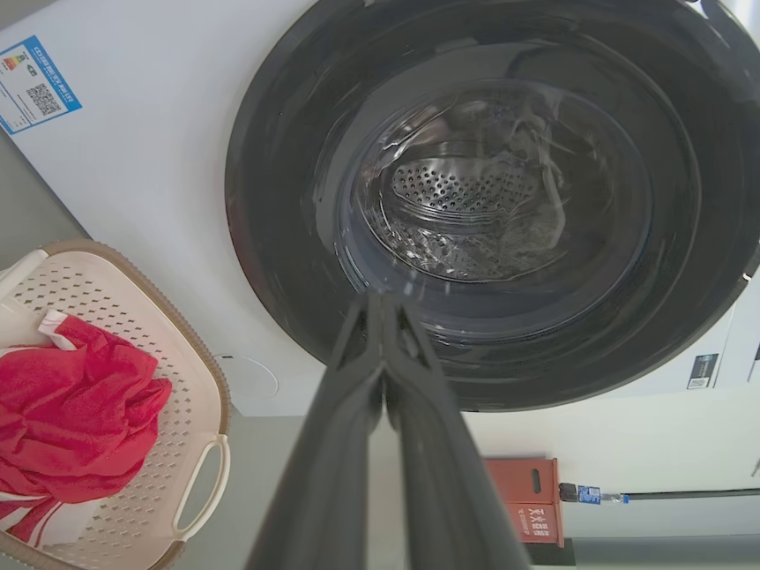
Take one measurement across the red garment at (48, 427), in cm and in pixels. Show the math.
Physical span ~ 15.6 cm
Edges: (2, 355), (94, 498)
Span in the image = sqrt((94 - 2)**2 + (498 - 355)**2) = 170 px
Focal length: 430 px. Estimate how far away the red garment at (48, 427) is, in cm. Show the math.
Distance = focal length * physical span / span in the image = 430 * 15.6 / 170 = 39.5 cm
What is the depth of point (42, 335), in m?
0.439
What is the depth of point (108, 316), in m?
0.458
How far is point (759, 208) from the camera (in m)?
0.326
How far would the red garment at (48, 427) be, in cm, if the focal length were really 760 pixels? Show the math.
Distance = focal length * physical span / span in the image = 760 * 15.6 / 170 = 69.7 cm
